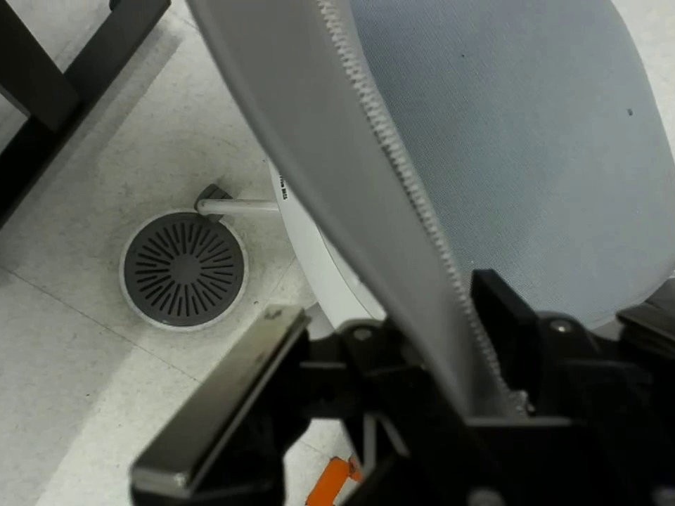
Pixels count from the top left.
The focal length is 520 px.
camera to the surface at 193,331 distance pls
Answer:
1.038 meters
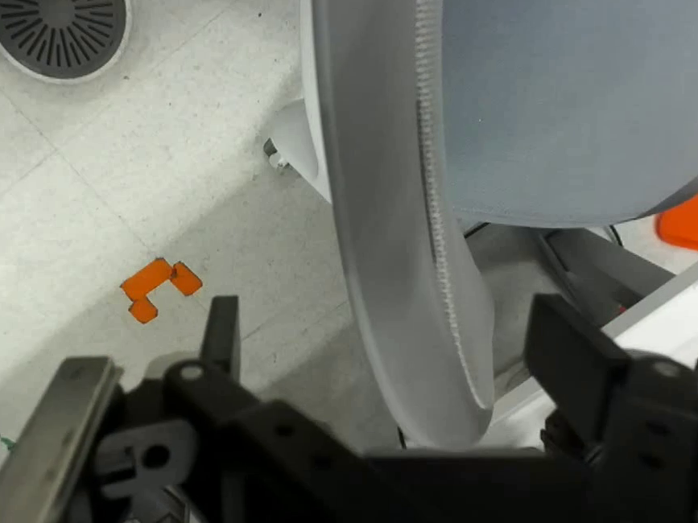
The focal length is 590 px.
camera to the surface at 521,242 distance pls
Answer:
1.311 meters
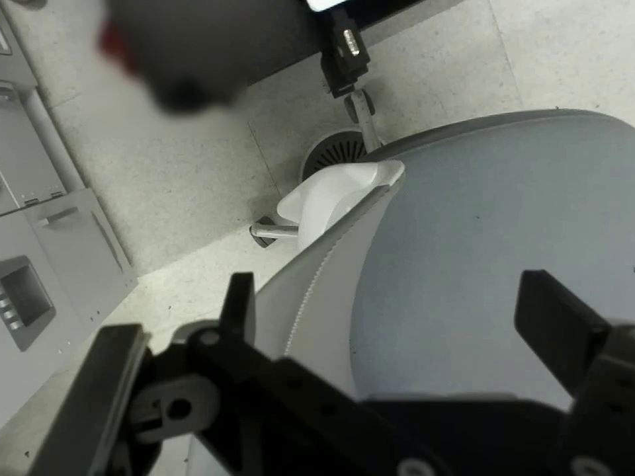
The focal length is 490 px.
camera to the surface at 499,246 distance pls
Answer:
0.663 meters
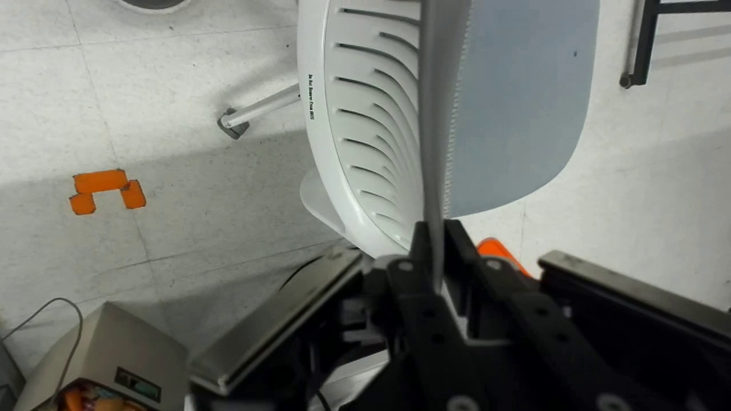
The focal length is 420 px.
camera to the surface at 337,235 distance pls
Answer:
1.267 meters
